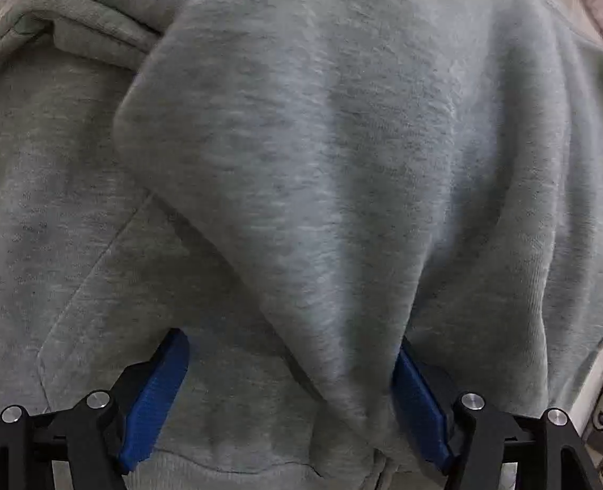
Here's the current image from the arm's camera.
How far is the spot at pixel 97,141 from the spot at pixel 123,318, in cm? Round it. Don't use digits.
Six centimetres.
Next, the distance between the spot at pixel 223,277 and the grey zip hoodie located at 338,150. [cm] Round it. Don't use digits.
Five centimetres.
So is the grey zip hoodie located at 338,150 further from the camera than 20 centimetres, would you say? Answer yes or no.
No.
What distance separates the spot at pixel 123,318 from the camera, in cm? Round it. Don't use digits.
Nine centimetres.
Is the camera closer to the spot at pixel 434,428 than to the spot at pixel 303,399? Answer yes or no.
Yes.
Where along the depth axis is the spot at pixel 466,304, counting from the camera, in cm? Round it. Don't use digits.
Ten centimetres.
